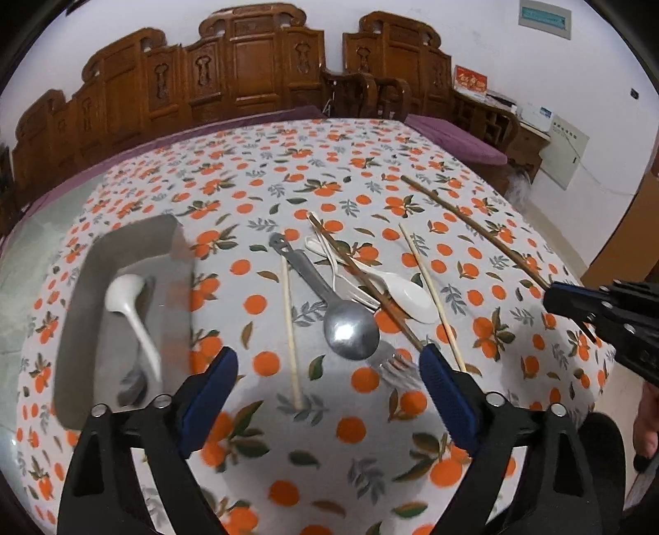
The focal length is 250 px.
Query: camera to the spot at 164,382 distance pls
Options: 0.119 m | 0.367 m | 0.209 m
Result: 0.119 m
Query: I want to know how far the spot at 447,329 is from the camera.
Options: 0.097 m | 0.209 m
Result: 0.209 m
Query: does the spot at 416,206 sit closer to the lens than the spot at 220,419 does
Options: Yes | No
Result: No
Query: Report the depth value at the spot at 206,398.
Options: 0.076 m | 0.164 m
Result: 0.076 m
Query: How far back from the lens is the spot at 468,157?
Options: 0.824 m | 1.360 m
Result: 0.824 m
